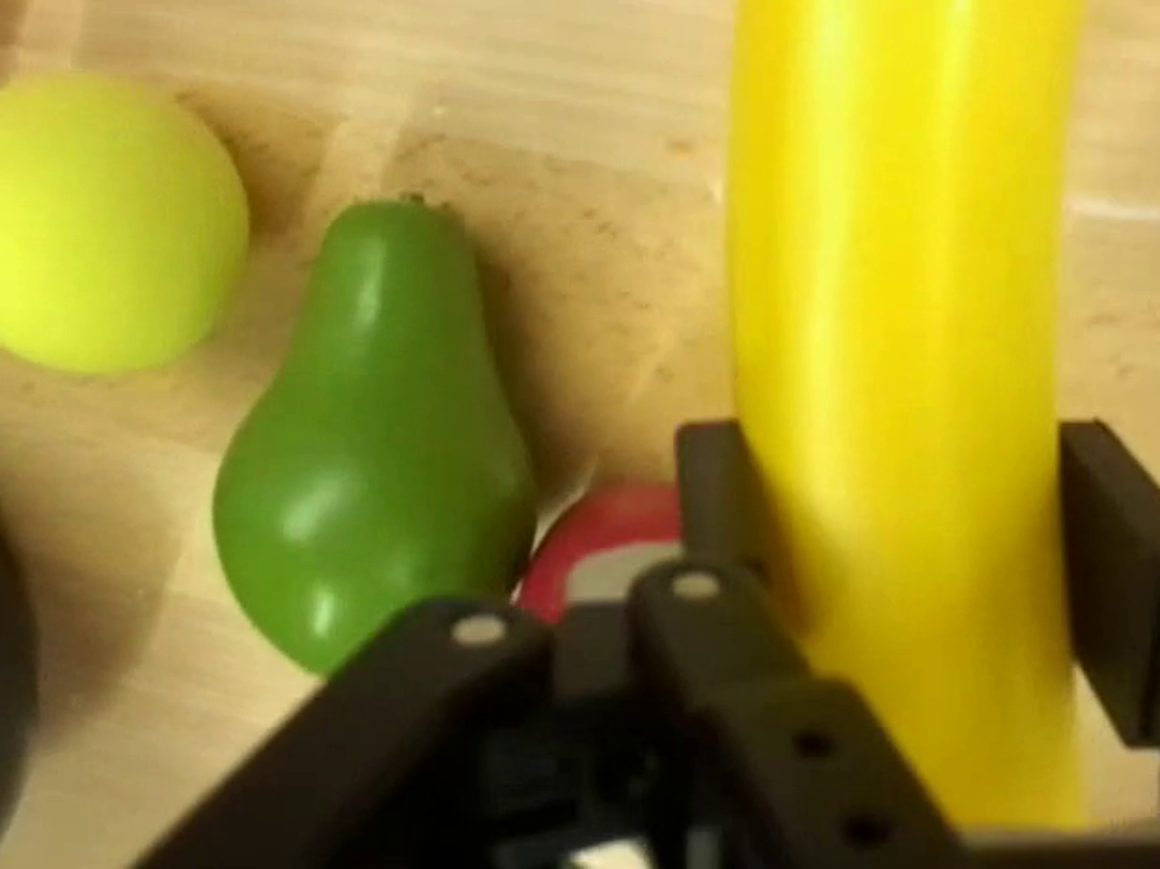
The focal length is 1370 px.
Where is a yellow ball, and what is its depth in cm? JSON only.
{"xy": [84, 196], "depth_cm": 25.0}
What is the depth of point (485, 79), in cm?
27.7
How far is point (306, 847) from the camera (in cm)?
9.2
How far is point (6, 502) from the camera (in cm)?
35.1
